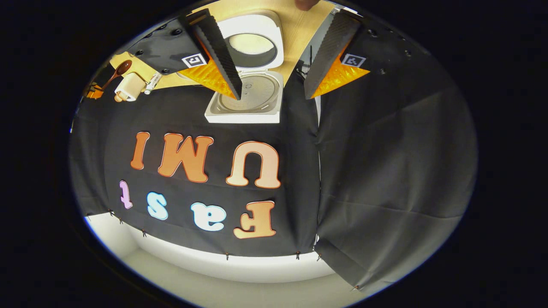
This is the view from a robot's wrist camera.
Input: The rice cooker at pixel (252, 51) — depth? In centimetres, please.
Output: 41 cm
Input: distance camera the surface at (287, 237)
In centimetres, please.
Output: 76 cm
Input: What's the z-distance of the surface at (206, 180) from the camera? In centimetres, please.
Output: 71 cm
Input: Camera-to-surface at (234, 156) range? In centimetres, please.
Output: 77 cm
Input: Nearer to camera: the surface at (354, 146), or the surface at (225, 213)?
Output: the surface at (354, 146)
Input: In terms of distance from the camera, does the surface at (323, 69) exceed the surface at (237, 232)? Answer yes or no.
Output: no
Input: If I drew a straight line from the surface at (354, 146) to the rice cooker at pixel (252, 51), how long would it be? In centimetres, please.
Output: 67 cm
